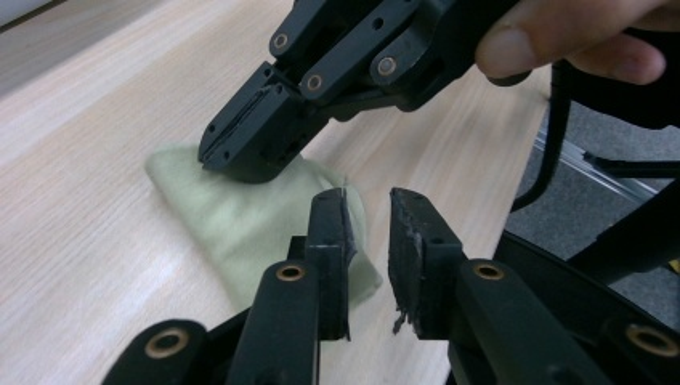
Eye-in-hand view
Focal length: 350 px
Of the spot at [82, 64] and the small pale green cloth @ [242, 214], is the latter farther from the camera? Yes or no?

no

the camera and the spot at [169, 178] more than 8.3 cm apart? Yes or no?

yes

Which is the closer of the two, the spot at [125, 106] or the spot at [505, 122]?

spot at [125, 106]

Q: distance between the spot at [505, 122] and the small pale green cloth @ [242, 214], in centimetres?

16.8

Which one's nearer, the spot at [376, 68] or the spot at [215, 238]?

spot at [376, 68]

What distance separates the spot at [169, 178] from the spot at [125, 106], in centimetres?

5.7

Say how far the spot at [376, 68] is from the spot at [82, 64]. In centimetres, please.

15.4

